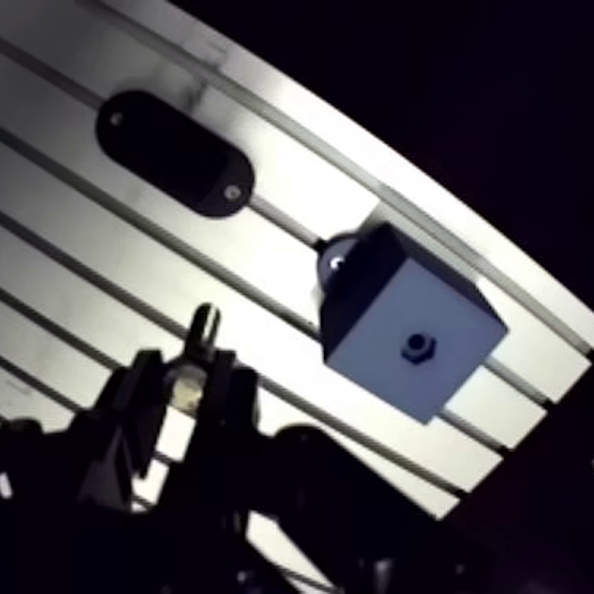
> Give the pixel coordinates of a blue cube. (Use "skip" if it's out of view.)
(411, 324)
